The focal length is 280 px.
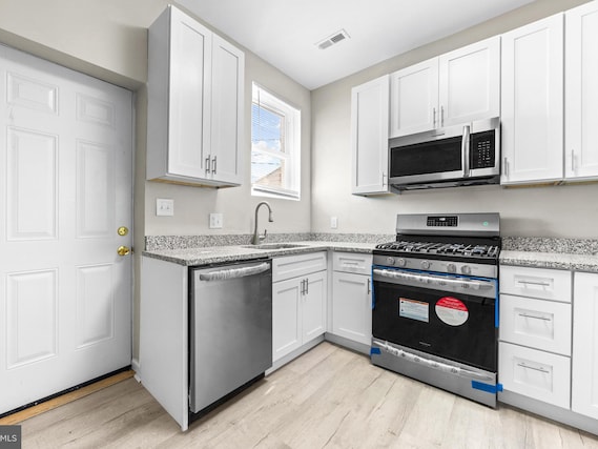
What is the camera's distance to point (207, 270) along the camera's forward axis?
156cm

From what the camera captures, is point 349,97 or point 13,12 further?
point 349,97

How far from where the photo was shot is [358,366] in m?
2.25

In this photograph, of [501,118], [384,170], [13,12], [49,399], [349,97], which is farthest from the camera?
[349,97]

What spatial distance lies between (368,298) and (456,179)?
117 cm

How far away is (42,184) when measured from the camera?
163cm

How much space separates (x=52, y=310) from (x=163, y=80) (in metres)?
1.63

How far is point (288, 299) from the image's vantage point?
219 centimetres

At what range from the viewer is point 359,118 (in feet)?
9.07

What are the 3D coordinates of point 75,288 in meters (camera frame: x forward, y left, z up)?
(1.76, 1.48, -0.42)

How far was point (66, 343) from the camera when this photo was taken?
1.73 m

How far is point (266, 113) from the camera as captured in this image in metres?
3.03

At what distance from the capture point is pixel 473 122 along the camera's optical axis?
2164 millimetres

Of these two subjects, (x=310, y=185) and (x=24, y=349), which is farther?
(x=310, y=185)

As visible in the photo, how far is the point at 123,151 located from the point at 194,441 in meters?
1.90

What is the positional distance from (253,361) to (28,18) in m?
2.39

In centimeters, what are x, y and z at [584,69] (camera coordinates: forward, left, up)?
(185, -179, 97)

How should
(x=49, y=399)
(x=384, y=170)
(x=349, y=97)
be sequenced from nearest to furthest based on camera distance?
(x=49, y=399), (x=384, y=170), (x=349, y=97)

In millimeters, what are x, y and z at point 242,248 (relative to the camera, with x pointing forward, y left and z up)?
(2245, 469, -197)

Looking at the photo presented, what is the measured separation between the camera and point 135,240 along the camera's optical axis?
2.02 metres

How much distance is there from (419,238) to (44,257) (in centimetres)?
280

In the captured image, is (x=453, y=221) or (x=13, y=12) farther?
(x=453, y=221)

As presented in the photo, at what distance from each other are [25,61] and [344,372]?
2920 mm
